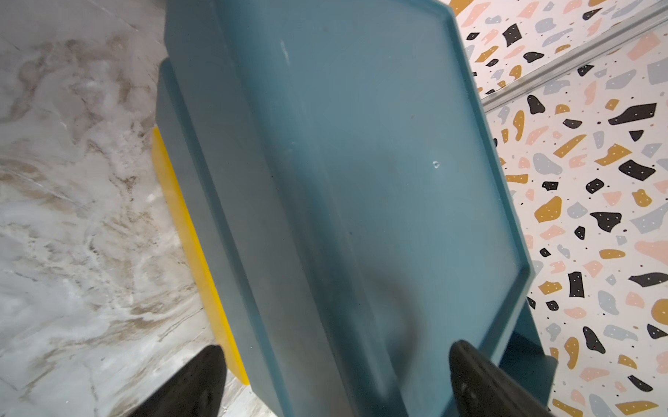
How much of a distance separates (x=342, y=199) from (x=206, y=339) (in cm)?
23.1

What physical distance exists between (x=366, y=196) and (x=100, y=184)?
0.245 metres

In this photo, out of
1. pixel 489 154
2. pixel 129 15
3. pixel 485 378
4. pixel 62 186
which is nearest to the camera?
pixel 485 378

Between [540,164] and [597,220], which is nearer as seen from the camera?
[597,220]

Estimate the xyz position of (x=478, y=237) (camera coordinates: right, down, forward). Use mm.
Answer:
(87, 17, 147)

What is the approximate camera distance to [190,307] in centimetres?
23.6

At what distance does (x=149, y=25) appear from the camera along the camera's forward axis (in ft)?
0.870

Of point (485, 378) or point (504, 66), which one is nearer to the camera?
point (485, 378)

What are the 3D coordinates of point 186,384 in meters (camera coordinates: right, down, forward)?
(-0.043, 0.048, 0.072)

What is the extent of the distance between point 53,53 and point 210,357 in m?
0.291

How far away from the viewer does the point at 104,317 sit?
0.656 feet

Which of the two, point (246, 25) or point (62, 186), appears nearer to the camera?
point (246, 25)

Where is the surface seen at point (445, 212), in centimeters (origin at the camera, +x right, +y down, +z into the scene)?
(5.9, 0.2, 13.0)

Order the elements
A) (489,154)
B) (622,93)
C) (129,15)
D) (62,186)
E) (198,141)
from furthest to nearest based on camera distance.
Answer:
(622,93) → (129,15) → (62,186) → (489,154) → (198,141)

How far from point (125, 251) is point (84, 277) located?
0.099ft

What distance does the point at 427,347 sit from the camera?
99 millimetres

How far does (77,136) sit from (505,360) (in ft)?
1.331

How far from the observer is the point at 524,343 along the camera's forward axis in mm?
201

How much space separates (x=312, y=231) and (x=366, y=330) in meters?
0.033

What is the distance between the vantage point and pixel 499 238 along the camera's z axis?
0.165m

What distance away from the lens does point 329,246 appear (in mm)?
73

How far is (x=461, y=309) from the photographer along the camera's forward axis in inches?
4.74

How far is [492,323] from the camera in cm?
13.8
